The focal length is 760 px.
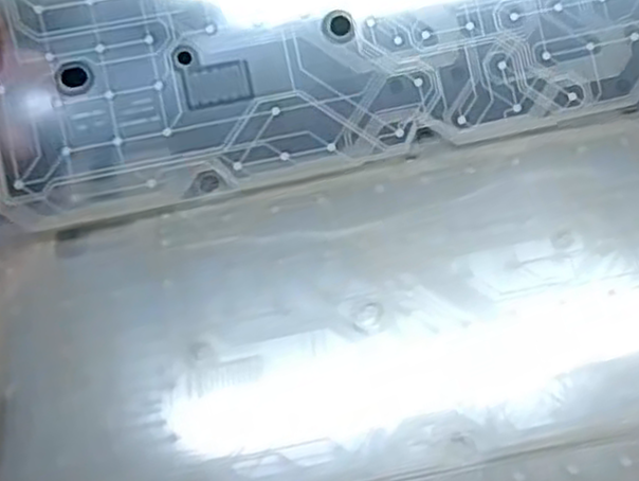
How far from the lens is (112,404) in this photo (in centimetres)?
30.5

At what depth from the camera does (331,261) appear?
308mm

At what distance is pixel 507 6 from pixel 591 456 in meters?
0.179

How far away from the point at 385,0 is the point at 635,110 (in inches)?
4.52

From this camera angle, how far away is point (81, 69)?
326mm

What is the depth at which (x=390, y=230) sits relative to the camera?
0.306 m

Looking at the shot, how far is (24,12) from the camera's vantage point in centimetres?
32.5

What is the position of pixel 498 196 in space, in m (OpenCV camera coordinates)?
(0.072, -0.018, 0.299)

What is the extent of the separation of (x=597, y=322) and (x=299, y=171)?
13.3 cm

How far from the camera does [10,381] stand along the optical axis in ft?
1.046

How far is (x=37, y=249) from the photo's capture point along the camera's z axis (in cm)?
33.4

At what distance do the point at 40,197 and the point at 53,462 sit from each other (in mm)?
98

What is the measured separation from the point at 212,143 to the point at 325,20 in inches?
2.68

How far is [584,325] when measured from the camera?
0.276 meters

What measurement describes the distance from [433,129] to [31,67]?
6.31 inches

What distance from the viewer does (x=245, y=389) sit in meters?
0.299

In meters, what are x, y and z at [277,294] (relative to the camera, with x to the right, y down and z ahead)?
(-0.014, 0.019, 0.308)

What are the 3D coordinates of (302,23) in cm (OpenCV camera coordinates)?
(-0.6, -9.0, 31.8)
